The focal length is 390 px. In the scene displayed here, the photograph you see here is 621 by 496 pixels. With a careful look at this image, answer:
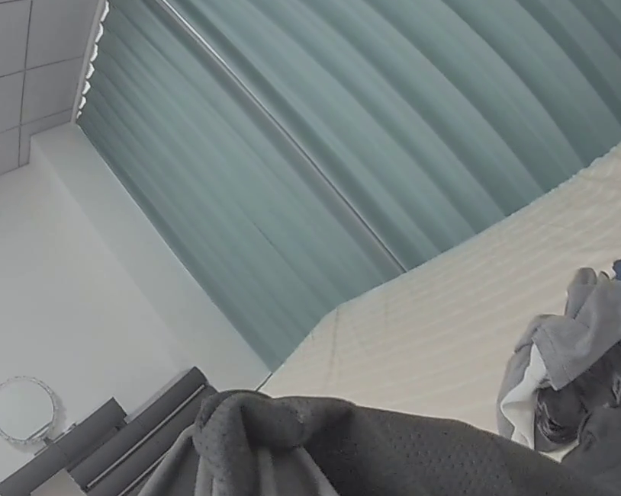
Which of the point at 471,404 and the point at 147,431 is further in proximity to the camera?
the point at 147,431

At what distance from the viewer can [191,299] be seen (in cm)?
307.2

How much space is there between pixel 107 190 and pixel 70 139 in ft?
2.058

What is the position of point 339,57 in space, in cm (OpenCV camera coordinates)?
(15.5, -86.2, 171.1)

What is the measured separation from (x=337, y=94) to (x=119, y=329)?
245.9 cm

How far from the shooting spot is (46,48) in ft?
6.945

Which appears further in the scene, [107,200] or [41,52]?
[107,200]

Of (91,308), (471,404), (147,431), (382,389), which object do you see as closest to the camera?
(471,404)

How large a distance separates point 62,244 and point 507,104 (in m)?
3.267

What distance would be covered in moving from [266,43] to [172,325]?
212.7cm

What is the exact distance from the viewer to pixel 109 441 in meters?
2.278

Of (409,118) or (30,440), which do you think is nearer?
(409,118)

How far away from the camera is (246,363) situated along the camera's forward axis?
10.295 feet

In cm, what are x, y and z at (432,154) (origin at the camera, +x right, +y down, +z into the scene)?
(55.0, -40.6, 173.9)

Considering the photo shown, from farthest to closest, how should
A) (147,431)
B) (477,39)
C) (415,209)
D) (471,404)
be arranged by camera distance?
(147,431), (415,209), (477,39), (471,404)

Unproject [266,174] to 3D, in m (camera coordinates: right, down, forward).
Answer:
(-0.248, -0.423, 2.268)

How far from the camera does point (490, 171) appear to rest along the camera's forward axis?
1.646 meters

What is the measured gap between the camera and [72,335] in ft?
8.865

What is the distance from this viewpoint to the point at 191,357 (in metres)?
2.887

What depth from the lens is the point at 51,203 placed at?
2958 millimetres

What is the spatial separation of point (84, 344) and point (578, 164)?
3.277 m

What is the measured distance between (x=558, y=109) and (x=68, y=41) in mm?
2955

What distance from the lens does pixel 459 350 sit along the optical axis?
895mm
